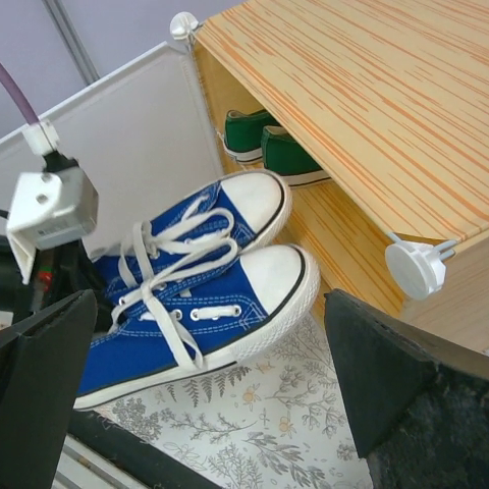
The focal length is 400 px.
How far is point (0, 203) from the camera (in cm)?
46.2
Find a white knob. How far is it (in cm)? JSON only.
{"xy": [184, 22], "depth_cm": 46.4}
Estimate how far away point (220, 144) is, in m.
0.616
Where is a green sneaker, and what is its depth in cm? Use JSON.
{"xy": [286, 158], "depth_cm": 48.3}
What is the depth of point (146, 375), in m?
0.316
